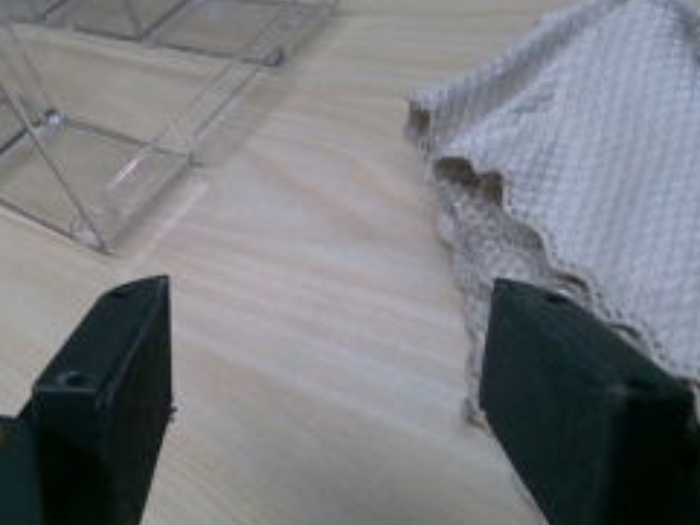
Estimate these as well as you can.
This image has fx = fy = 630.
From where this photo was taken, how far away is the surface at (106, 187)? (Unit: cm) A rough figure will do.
21 centimetres.
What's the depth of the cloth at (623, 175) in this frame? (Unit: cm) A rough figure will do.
13 centimetres.
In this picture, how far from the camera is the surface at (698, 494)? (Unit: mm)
67 millimetres.
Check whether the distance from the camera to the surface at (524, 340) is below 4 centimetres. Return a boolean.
False
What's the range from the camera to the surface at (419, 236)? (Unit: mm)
178 millimetres.
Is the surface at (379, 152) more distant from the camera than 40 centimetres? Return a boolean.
False
